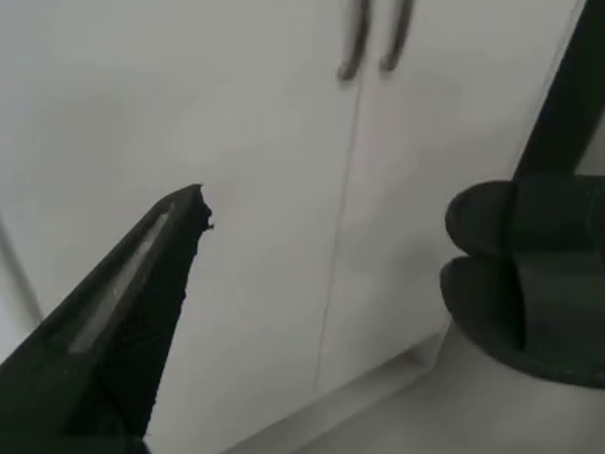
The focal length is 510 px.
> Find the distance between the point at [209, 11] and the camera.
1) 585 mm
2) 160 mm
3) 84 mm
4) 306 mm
4
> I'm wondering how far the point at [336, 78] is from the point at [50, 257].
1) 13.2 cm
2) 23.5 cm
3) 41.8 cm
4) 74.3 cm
2
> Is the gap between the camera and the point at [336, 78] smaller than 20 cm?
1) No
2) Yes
1
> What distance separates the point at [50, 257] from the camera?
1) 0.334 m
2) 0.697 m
1
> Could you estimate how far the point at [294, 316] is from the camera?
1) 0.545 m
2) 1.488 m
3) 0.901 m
1
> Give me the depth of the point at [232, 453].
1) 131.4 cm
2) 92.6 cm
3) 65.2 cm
3
